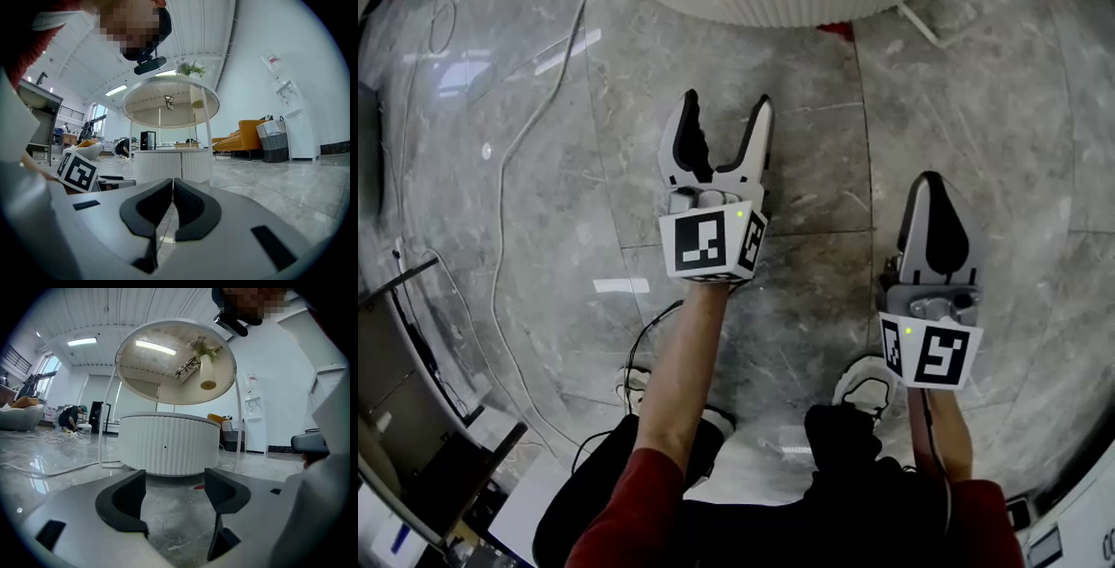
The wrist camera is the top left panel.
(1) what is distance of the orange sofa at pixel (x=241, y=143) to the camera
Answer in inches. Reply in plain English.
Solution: Seen from the camera, the orange sofa at pixel (x=241, y=143) lies at a depth of 36.5 in.
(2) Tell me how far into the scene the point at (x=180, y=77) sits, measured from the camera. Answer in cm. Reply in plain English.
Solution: From the viewpoint of this photo, the point at (x=180, y=77) is 23.5 cm away.
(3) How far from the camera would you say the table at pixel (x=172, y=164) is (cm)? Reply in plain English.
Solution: The table at pixel (x=172, y=164) has a depth from the camera of 29.8 cm.
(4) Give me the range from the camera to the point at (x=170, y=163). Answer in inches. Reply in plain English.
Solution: From the viewpoint of this photo, the point at (x=170, y=163) is 11.7 in away.
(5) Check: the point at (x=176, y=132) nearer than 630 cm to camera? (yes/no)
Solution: yes
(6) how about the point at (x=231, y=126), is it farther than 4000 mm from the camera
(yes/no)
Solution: no
